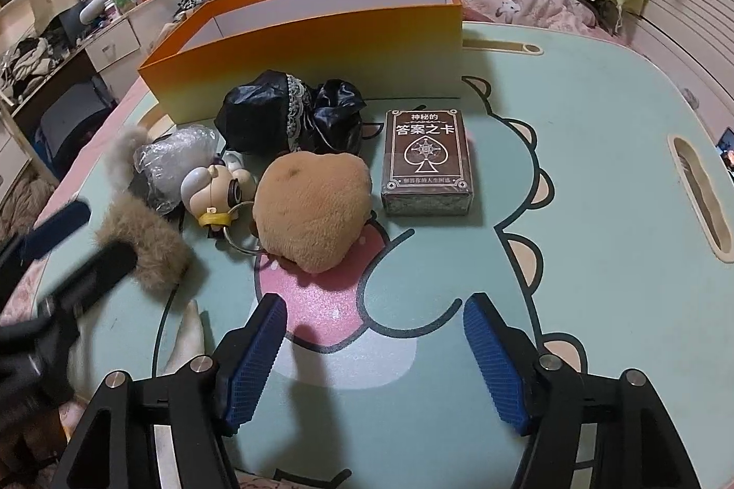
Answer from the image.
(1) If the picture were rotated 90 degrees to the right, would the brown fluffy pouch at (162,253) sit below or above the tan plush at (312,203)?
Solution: above
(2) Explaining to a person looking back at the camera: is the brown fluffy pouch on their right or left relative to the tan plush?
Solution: right
